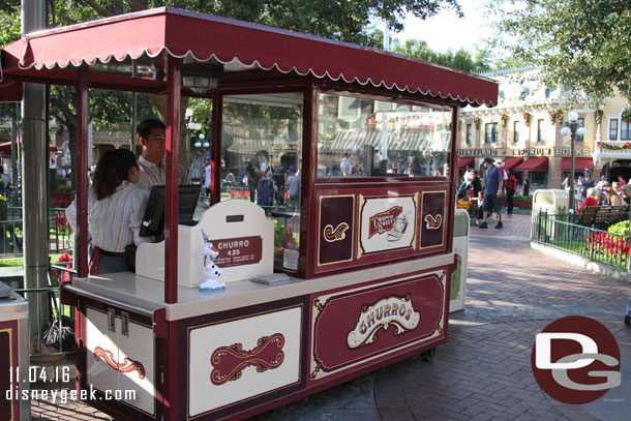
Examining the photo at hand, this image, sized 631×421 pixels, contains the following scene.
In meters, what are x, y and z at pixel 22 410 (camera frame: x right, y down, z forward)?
(-1.63, 1.11, 3.15)

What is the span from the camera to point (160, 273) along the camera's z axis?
155 inches

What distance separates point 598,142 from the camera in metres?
35.7

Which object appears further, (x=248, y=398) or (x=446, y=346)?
(x=446, y=346)

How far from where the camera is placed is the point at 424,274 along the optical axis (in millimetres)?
5285

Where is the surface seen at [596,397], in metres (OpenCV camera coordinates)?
(2.38, 1.58, 4.80)

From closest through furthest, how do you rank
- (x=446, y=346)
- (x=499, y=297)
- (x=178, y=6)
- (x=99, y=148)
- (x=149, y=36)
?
(x=149, y=36) < (x=446, y=346) < (x=499, y=297) < (x=178, y=6) < (x=99, y=148)

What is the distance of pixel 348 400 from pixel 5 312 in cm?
267

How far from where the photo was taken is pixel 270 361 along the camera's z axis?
3939mm

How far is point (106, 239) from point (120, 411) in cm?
124

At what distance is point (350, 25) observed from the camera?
10.5m

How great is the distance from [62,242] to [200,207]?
6.88 meters

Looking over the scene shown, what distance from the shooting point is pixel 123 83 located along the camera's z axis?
5.19 meters

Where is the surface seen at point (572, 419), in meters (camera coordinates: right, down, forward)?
(1.98, 1.61, 4.38)

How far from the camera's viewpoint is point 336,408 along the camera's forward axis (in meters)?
4.47

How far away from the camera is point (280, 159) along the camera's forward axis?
15.0 ft

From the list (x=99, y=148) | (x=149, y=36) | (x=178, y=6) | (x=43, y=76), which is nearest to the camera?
(x=149, y=36)

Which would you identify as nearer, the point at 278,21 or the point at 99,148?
the point at 278,21

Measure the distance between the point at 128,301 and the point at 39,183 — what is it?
2.00m

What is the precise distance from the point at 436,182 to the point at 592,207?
8.51 metres

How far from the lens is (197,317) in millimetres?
3471

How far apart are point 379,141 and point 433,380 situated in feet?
7.18

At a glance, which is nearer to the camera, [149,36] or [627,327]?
[149,36]
